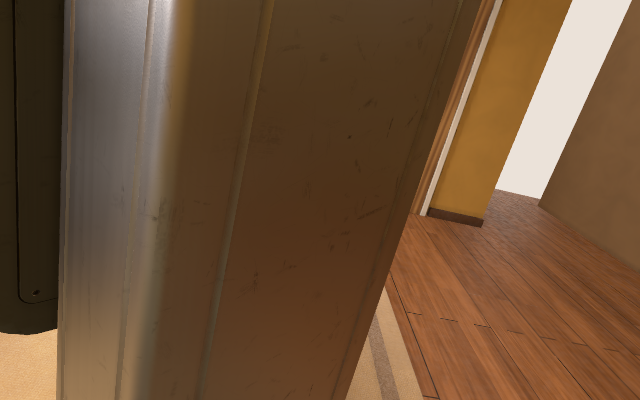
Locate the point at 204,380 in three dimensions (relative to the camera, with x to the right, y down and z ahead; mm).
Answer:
(-49, 76, 168)

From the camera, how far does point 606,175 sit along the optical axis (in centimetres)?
474.4

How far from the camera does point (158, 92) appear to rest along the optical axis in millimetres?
111

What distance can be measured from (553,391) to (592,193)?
376.5 centimetres

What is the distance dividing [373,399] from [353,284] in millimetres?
1628

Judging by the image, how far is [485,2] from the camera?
11.269 ft

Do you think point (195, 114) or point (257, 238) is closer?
point (195, 114)

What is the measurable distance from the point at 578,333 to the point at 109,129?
10.442 feet

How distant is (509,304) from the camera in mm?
2764

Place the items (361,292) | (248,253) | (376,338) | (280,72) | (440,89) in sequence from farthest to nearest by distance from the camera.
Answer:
(376,338) > (361,292) > (440,89) > (248,253) > (280,72)

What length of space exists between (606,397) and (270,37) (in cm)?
268.1

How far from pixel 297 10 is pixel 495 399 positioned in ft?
7.068

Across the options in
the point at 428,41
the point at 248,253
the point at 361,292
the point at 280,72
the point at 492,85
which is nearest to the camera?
the point at 280,72

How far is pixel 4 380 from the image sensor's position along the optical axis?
4.398 ft

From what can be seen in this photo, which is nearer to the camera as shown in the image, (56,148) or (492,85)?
(56,148)

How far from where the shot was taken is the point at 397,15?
164 mm

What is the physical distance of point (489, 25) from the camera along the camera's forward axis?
11.455ft

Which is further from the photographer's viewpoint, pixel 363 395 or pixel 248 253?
pixel 363 395

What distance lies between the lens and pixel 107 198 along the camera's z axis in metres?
0.142

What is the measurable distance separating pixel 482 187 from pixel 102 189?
434.2 centimetres

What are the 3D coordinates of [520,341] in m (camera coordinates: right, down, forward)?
(1.191, 0.841, 2.362)

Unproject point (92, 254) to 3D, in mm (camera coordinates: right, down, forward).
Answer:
(-90, 22, 158)

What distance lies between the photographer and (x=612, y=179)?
15.248 feet
